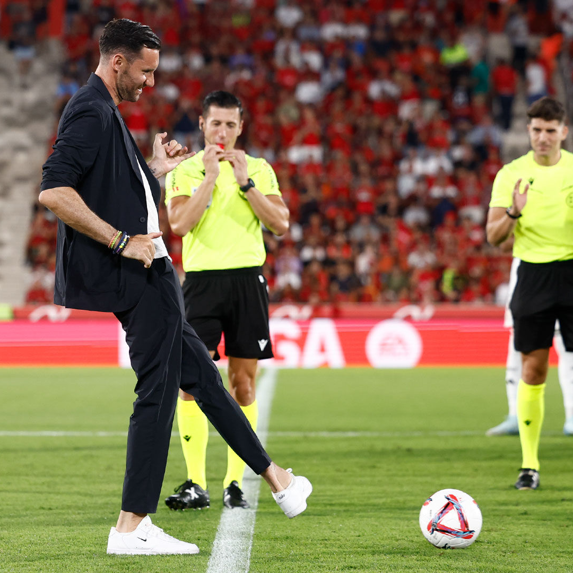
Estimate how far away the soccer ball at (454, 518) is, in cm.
910.9
